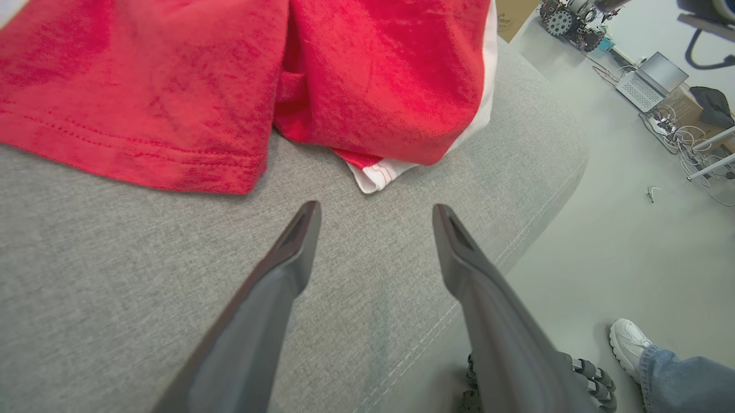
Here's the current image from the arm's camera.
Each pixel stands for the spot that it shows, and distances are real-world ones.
the point at (121, 201) ↔ the point at (240, 226) distance: 4.7 cm
nearer the camera, the point at (401, 266) or the point at (389, 53): The point at (389, 53)
depth of the point at (171, 303): 10.6 cm
line length the point at (100, 224) to the point at (389, 53): 14.7 cm
the point at (401, 266) → the point at (171, 303) length: 11.3 cm
the point at (121, 201) camera depth: 11.3 cm
viewer distance to the point at (100, 224): 10.6 cm
the point at (107, 157) distance from viewpoint: 11.3 cm
